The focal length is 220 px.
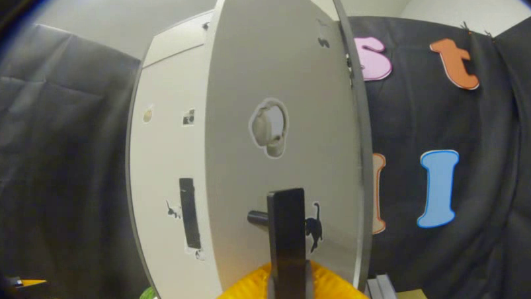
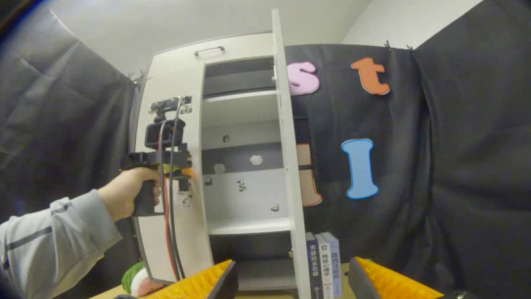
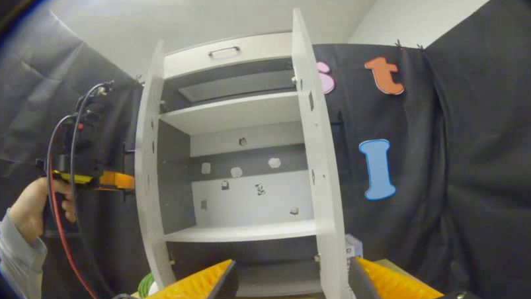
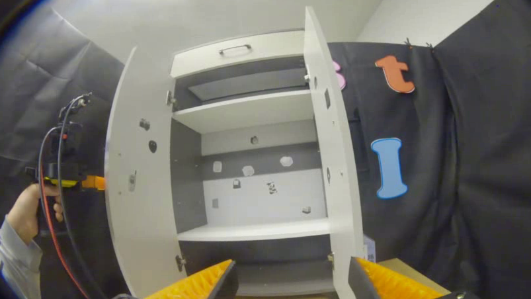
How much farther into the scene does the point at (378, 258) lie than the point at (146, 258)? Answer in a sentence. The point at (378, 258) sits 411 millimeters further back.
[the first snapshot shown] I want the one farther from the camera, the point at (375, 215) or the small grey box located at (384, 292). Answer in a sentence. The point at (375, 215) is farther.
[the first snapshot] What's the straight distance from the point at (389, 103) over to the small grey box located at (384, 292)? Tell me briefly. About 660 millimeters apart.
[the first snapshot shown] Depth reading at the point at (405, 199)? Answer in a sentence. It's 572 millimeters away.
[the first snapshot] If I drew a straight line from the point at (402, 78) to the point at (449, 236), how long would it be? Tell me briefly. ~684 millimeters
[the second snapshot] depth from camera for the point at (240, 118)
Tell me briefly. Close to 879 millimeters.
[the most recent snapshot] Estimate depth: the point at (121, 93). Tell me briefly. Estimated at 412 millimeters.
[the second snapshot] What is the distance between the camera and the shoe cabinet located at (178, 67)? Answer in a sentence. I'd say 677 millimeters.
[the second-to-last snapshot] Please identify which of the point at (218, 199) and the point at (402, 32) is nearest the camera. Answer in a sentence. I'd say the point at (218, 199).
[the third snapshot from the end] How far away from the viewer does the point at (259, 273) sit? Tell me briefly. About 673 millimeters from the camera.
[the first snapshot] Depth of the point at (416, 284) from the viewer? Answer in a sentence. It's roughly 531 millimeters from the lens.
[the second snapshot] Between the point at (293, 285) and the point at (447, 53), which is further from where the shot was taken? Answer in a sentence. The point at (447, 53), it's more distant.
